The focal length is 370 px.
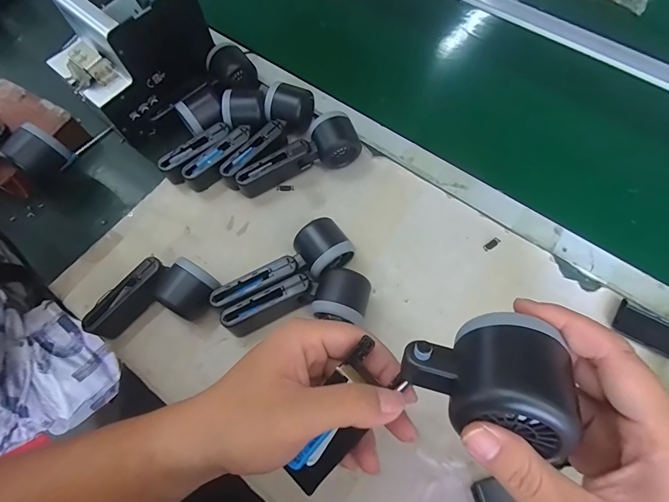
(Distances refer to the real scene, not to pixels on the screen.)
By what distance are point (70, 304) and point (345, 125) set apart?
0.410 meters

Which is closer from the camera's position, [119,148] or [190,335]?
[190,335]

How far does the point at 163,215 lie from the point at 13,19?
541 mm

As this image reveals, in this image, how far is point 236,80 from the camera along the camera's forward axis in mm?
537

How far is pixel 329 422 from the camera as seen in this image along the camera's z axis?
7.82 inches

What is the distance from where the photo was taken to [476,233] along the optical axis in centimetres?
47.0

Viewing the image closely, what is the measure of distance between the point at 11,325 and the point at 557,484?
0.746 m

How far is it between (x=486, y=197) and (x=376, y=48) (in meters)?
0.541

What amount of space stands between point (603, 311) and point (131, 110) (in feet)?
2.083

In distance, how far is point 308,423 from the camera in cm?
19.7

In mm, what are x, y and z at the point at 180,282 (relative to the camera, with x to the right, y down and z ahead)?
(-169, 35, 412)

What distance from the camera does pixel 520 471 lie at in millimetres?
165

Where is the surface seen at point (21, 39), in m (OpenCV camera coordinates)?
(-0.541, -0.367, 0.649)

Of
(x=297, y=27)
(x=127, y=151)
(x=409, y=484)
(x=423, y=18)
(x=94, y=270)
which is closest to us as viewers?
(x=409, y=484)

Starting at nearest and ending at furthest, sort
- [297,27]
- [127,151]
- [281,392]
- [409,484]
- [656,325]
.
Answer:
[281,392] < [409,484] < [656,325] < [127,151] < [297,27]

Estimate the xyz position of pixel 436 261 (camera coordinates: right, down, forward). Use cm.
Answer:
(12.7, 1.3, 46.3)

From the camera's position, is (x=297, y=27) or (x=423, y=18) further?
(x=297, y=27)

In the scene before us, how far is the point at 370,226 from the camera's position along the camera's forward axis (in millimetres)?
476

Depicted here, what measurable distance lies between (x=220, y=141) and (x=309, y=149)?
11.9 centimetres

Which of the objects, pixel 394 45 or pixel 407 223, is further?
pixel 394 45

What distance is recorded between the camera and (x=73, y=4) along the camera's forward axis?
0.466 meters

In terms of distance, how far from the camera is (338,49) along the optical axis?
0.891m

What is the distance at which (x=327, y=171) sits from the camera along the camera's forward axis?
51.3 cm
